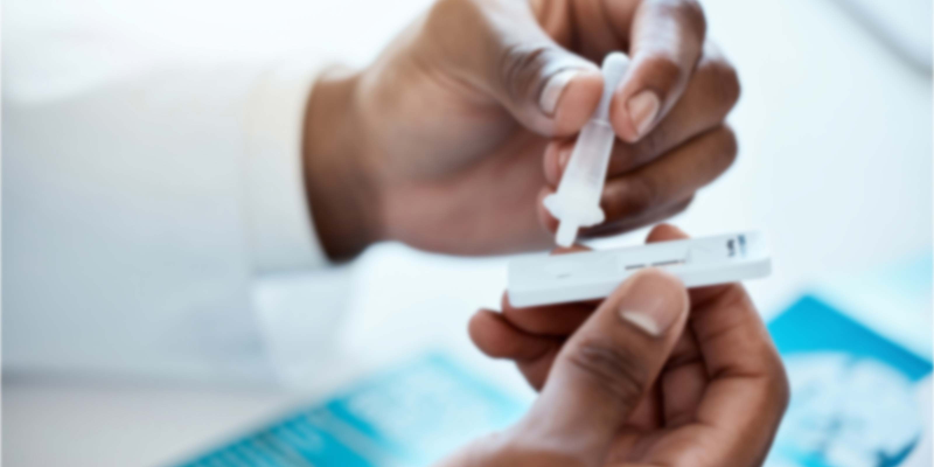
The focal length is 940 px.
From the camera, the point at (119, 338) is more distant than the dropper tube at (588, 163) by 81 millimetres.
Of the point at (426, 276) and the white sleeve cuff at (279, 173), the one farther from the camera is the point at (426, 276).
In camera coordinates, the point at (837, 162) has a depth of 451 millimetres.
